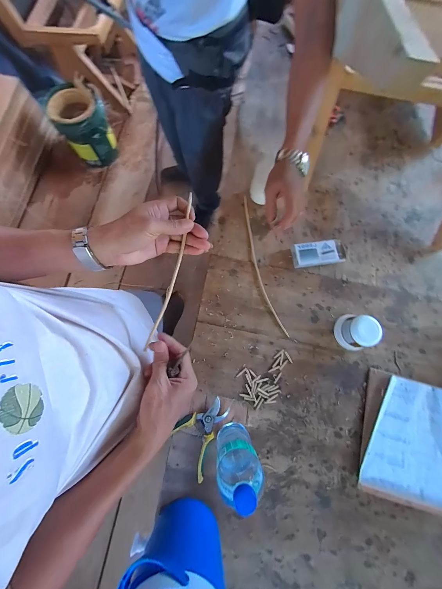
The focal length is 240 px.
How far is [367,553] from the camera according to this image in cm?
54.3

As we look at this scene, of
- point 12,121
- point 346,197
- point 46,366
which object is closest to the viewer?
point 46,366

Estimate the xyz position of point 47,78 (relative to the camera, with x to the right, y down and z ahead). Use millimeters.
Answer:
(-1161, -1443, 1577)

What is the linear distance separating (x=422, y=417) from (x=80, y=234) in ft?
2.77

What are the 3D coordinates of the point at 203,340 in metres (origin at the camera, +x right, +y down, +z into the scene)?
(-0.048, 0.123, 0.629)

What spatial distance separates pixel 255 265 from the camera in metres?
0.68

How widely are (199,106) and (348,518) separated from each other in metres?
1.17

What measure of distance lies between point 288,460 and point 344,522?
0.572ft

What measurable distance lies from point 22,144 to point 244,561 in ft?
6.65

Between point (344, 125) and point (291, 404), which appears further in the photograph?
point (344, 125)

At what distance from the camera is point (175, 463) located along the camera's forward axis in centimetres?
56.7

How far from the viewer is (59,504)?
29.7 cm

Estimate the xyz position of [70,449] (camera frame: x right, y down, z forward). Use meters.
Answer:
(-0.163, 0.168, 0.256)

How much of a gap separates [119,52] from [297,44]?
2.33m

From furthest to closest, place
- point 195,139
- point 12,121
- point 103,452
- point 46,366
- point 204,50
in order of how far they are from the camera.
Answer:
point 12,121, point 195,139, point 204,50, point 103,452, point 46,366

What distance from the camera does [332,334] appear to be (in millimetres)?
655

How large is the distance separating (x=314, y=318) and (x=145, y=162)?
1637mm

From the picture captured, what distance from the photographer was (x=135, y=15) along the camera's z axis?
1.810 ft

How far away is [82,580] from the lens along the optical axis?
1.21 m

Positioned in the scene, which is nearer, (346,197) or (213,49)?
(213,49)

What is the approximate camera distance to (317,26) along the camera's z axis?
1.487 ft

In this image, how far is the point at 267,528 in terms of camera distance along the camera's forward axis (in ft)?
1.79
